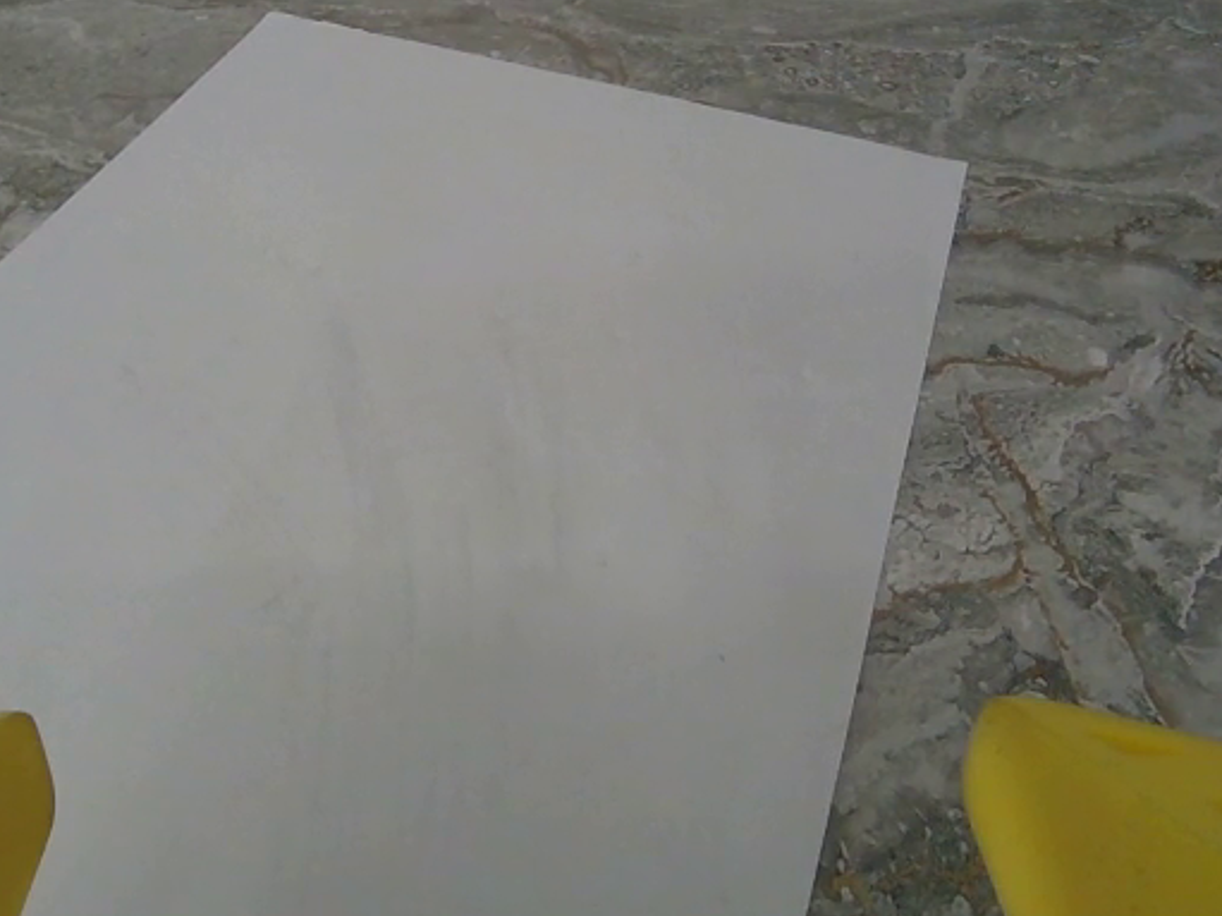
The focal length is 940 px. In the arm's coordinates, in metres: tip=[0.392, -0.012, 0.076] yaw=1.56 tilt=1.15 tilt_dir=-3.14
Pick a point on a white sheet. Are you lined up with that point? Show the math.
White sheet: at (402, 474)
Where the gripper would land, going straight down: (522, 896)
Gap right in the picture: about -0.022 m
Gap up in the picture: about 0.076 m
Picture right, in the arm's axes = (cos(yaw), sin(yaw)) = (cos(1.56), sin(1.56)) = (0.011, 1.000)
Picture up, in the arm's axes = (-sin(yaw), cos(yaw)) = (-1.000, 0.011)
Move = gap right * picture right + gap up * picture up = -0.022 * (0.011, 1.000) + 0.076 * (-1.000, 0.011) = (-0.076, -0.021) m
Goal = tip + move = (0.392, -0.012) + (-0.076, -0.021) = (0.316, -0.033) m
Distance to move = sqrt((-0.076)^2 + (-0.021)^2) = 0.079 m
Lined up (within 0.02 m)? 0.079 >= 0.02, so no
